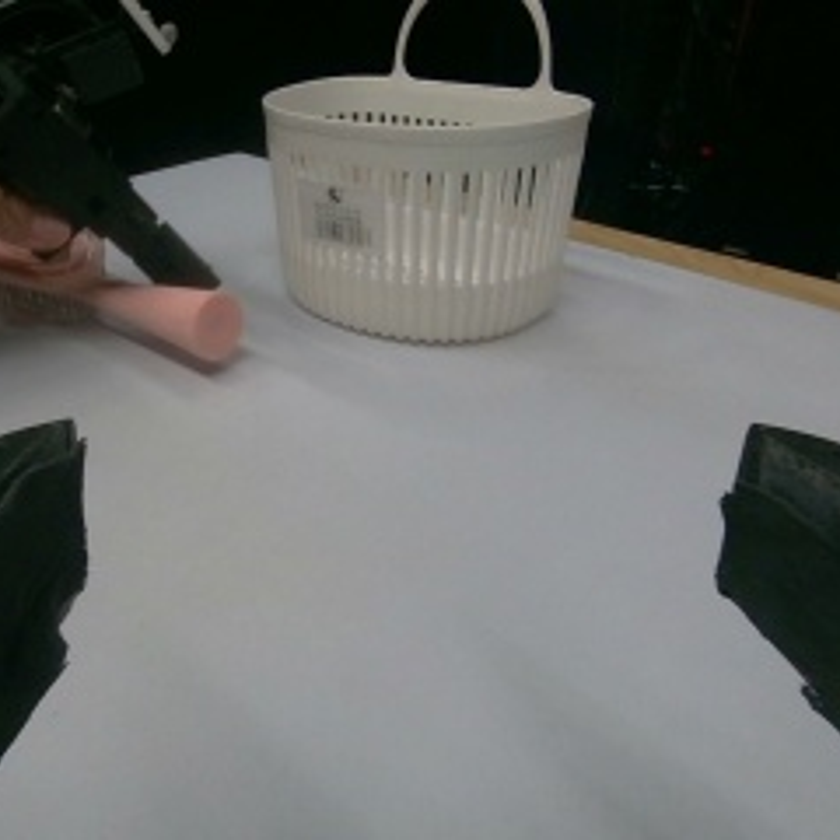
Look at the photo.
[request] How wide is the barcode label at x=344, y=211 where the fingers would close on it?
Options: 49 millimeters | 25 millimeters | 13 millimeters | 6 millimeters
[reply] 25 millimeters
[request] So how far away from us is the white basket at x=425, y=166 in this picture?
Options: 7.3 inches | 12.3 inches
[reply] 12.3 inches
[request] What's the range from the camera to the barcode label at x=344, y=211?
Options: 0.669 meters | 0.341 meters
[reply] 0.341 meters
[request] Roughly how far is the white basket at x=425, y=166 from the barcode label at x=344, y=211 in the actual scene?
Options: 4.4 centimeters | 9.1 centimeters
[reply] 4.4 centimeters
